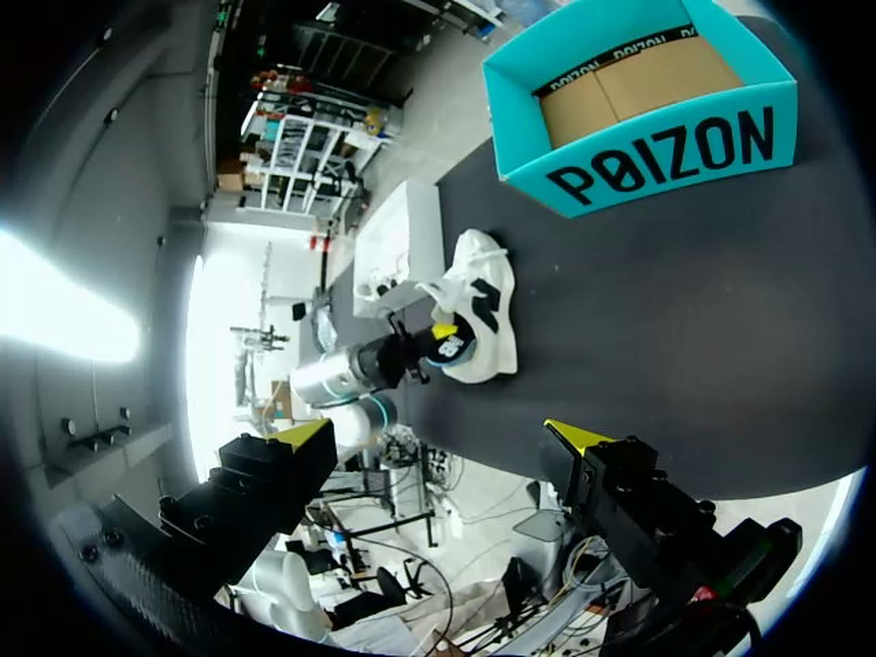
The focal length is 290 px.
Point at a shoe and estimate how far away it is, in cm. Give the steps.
Location: (475, 342)
Edge pixels: (433, 310), (509, 302)
Apparent span = √((509 − 433)² + (310 − 302)²) = 76 px
Real span ≈ 13.2 cm
Depth = focal length × real span / apparent span = 290 × 13.2 / 76 = 50.4 cm
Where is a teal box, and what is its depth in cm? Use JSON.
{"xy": [649, 170], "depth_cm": 23.9}
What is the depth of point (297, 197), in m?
4.369
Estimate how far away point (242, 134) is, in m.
3.102
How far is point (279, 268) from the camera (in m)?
4.306
